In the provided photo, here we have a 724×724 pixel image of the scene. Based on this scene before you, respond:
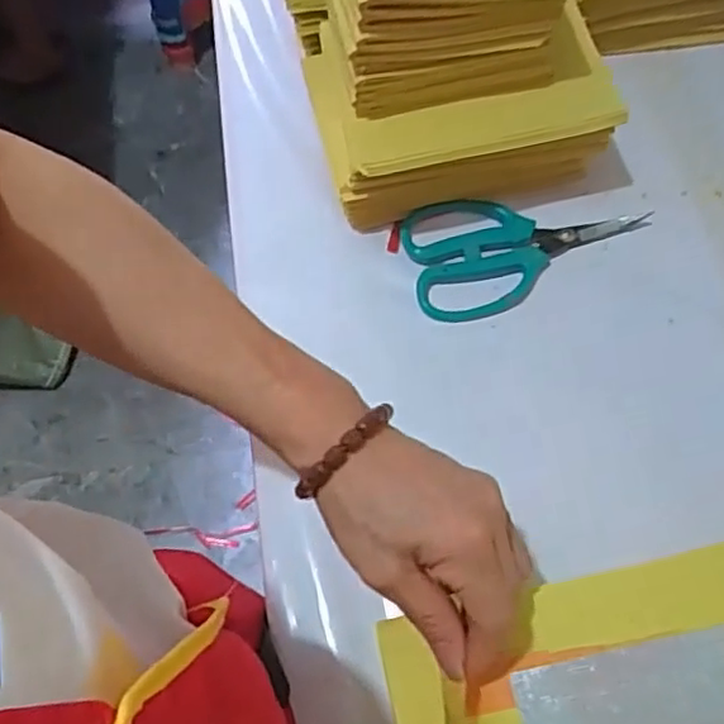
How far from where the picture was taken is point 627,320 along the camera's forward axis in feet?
1.562

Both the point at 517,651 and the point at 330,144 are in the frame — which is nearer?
the point at 517,651

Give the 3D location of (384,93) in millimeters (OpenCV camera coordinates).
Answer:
(13, -153, 426)

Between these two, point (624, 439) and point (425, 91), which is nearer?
point (425, 91)

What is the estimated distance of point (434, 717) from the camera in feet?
1.080

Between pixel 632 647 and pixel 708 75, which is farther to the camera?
pixel 708 75

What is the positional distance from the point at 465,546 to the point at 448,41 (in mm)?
270

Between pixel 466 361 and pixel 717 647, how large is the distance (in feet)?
0.726

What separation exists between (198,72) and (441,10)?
1.565 meters

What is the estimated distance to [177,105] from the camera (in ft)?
5.810

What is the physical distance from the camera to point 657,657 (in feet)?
1.120

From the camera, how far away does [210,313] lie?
0.316 metres

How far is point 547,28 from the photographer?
410 mm

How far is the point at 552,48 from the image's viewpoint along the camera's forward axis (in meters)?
0.423

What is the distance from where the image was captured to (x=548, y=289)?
0.474 metres

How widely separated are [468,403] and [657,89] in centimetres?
26.1

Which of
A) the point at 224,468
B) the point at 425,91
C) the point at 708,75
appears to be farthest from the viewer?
the point at 224,468

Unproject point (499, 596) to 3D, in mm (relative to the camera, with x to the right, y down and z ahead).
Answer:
(54, 93, 296)

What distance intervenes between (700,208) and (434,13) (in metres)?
0.224

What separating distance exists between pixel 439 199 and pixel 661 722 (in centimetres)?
31.3

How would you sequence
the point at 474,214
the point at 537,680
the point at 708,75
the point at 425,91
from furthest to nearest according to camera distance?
the point at 708,75 > the point at 474,214 > the point at 425,91 > the point at 537,680

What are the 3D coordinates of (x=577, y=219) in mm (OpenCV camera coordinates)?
(139, -92, 480)

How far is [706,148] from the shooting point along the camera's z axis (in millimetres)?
502
